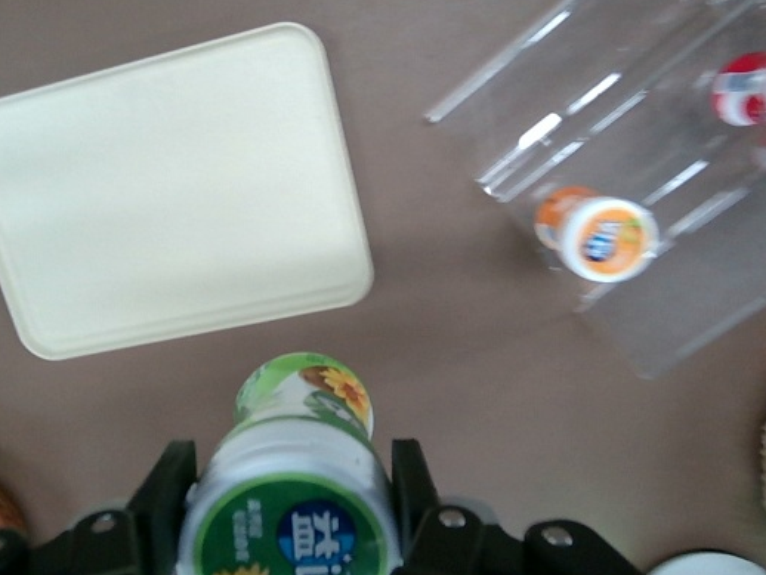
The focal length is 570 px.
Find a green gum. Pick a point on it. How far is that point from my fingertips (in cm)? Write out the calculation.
Where the fingertips would meet: at (297, 461), depth ≈ 15.5 cm
Green gum: at (290, 509), depth ≈ 12.9 cm
Ahead = object depth - fingertip depth = 12.9 - 15.5 = -2.6 cm
Right of the fingertips ≈ 0.0 cm
Down from the fingertips ≈ 0.2 cm
Total distance = √(ahead² + right² + down²) = √((-2.6)² + 0.0² + 0.2²) = 2.6 cm
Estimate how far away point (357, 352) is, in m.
0.58
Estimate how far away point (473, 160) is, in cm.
52.2
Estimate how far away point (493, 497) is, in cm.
60.5
